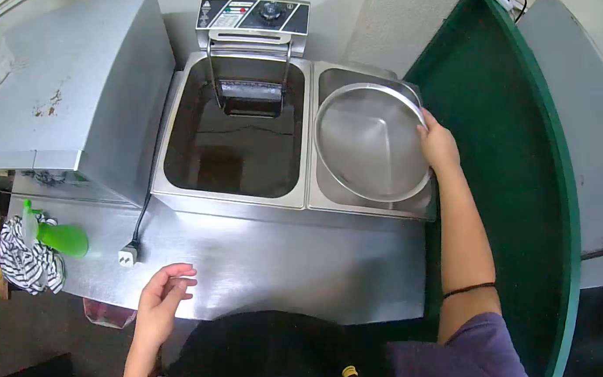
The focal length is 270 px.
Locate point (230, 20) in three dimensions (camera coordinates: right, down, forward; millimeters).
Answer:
(-131, -336, 446)

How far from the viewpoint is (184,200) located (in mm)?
538

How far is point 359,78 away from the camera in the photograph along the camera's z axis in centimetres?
55.5

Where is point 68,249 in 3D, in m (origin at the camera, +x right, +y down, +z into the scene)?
(-0.570, 0.147, 0.464)

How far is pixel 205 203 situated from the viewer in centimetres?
55.1

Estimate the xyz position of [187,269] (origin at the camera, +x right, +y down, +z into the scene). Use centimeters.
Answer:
(-16.4, 11.8, 35.5)

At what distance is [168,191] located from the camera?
41.6 cm

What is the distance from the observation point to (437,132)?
1.512ft

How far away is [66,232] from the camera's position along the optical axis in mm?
475

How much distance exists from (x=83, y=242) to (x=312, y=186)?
55.2cm

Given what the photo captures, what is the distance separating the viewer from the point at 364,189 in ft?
1.983

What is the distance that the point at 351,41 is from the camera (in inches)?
29.48

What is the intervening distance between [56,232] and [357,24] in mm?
1093

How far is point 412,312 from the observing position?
23.18 inches
